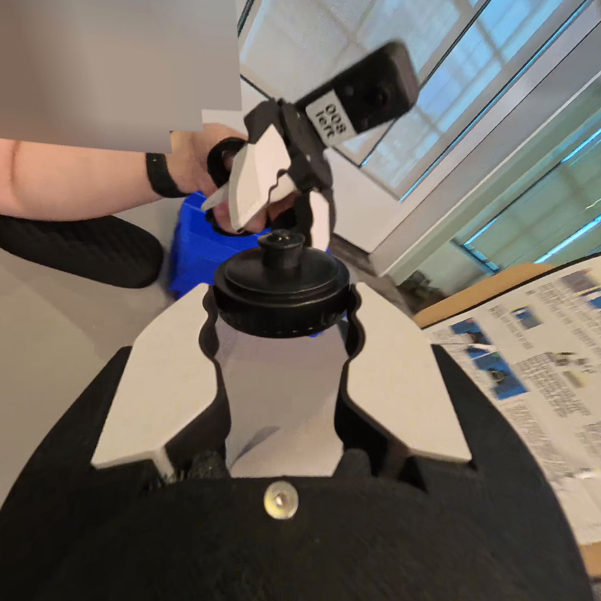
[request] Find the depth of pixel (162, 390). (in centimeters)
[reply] Around 7.4 cm.
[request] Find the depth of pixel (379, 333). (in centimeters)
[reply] Around 9.8 cm.
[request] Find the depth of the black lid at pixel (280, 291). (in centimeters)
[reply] Around 11.5 cm.
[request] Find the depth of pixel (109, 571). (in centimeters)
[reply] Around 4.1 cm.
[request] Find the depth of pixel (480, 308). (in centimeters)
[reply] Around 47.0 cm.
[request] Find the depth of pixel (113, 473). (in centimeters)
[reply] Around 5.6 cm.
